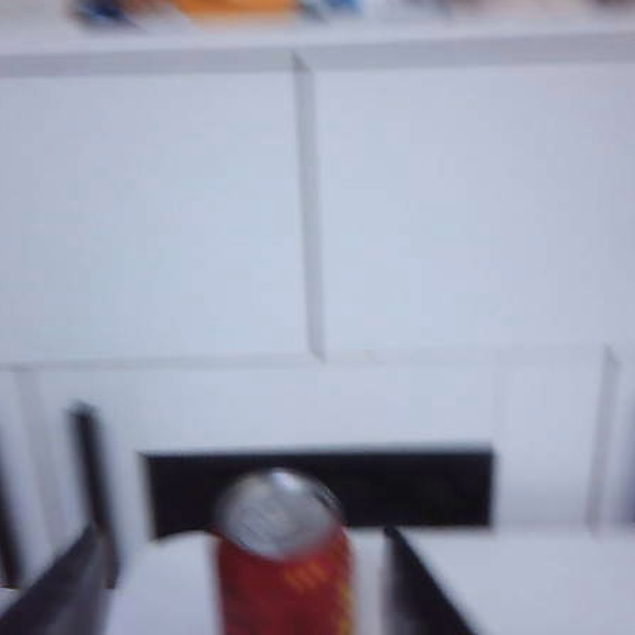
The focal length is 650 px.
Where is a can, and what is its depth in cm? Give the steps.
Location: (284, 565)
Edge pixels: (214, 552), (351, 552)
Size in the image = 351 − 214 = 137 px
Physical size ≈ 6.0 cm
Depth = focal length × physical size / size in the image = 650 × 6.0 / 137 = 28.5 cm
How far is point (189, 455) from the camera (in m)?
0.47
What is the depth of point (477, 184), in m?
0.40
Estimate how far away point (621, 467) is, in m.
0.47
